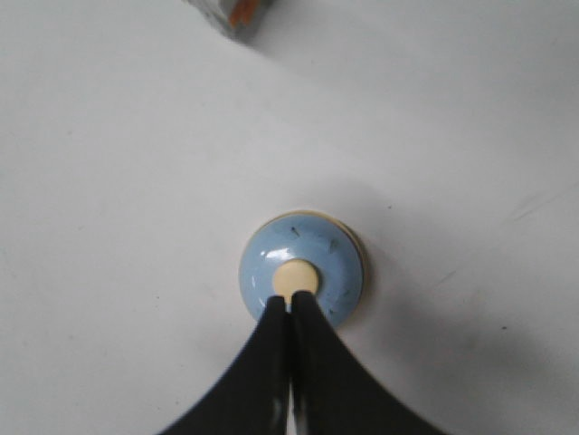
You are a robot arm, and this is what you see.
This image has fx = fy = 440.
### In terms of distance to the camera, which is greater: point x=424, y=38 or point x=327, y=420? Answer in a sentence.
Point x=424, y=38 is the farther one.

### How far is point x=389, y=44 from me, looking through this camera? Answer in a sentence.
I'd estimate 23.0 centimeters.

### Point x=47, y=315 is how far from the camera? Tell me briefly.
Approximately 24.5 centimeters.

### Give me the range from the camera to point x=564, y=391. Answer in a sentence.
That's 22.0 centimeters.

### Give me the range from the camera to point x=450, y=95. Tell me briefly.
Somewhere near 22.7 centimeters.

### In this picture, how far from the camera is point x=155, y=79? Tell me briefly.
About 24.2 centimeters.

